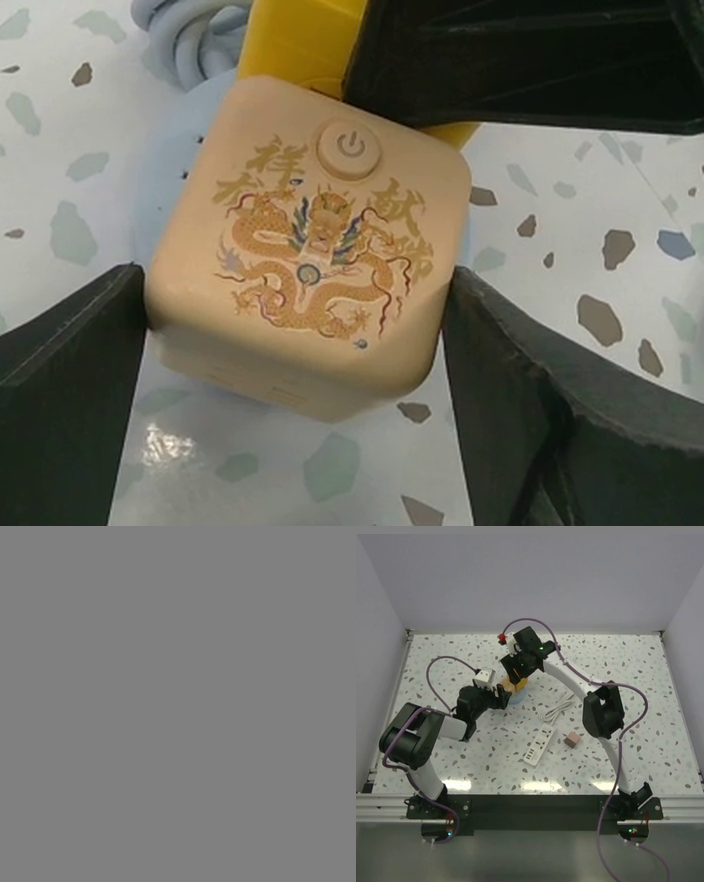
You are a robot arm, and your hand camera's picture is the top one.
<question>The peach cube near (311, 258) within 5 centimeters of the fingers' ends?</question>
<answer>Yes.</answer>
